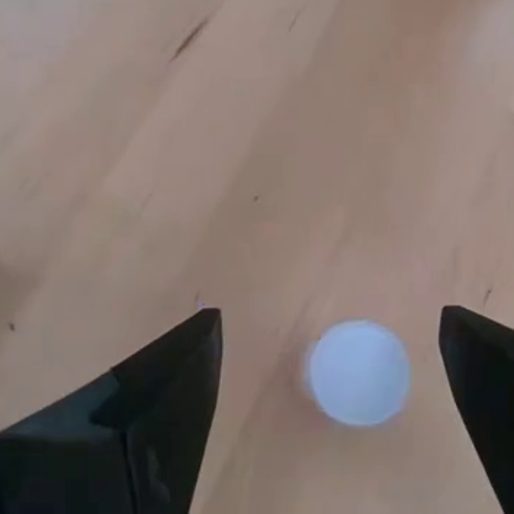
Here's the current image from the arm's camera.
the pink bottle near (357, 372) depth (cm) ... 12
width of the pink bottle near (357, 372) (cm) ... 3
